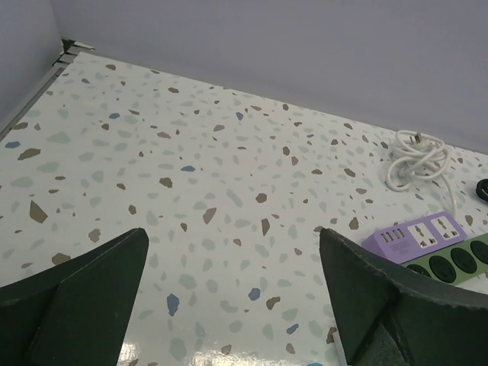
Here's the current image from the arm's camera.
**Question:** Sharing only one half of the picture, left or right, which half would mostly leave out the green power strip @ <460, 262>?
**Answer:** Left

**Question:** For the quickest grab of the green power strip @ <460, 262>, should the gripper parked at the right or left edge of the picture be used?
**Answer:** Right

